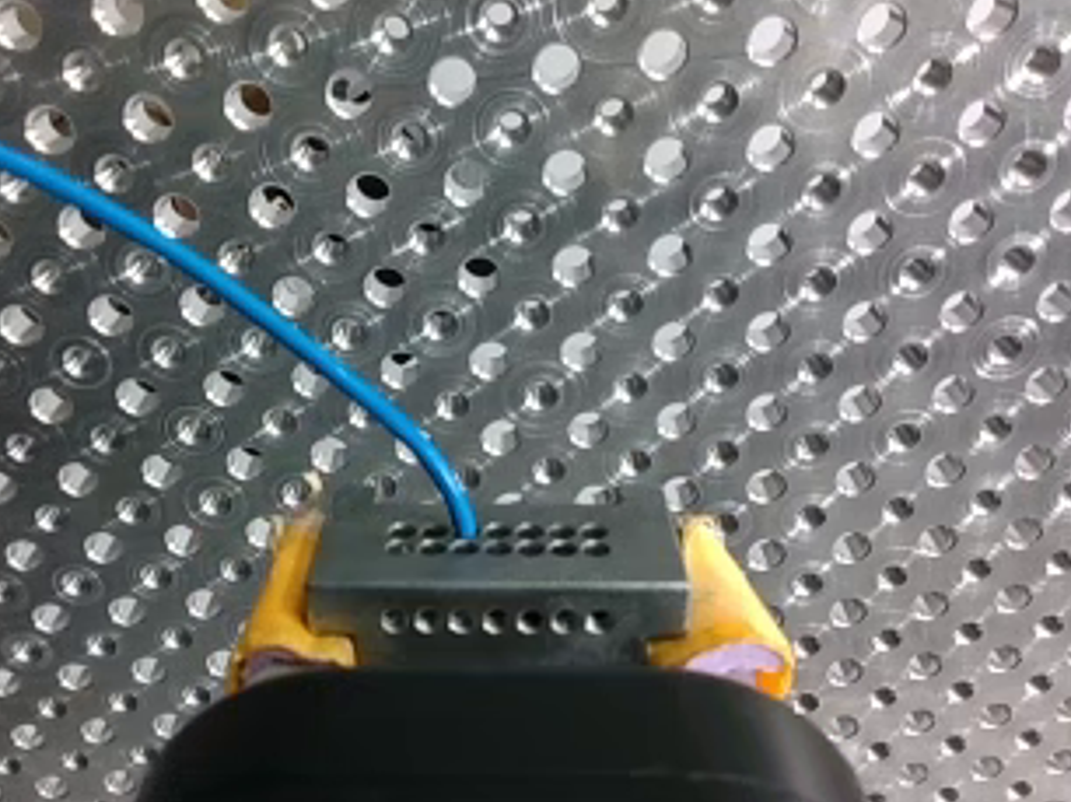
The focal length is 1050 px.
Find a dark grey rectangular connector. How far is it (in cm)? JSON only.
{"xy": [544, 593], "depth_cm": 11.4}
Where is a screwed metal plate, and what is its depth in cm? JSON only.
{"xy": [761, 253], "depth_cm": 22.0}
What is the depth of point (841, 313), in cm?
22.6
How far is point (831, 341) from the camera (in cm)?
23.0
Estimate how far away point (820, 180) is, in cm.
21.2
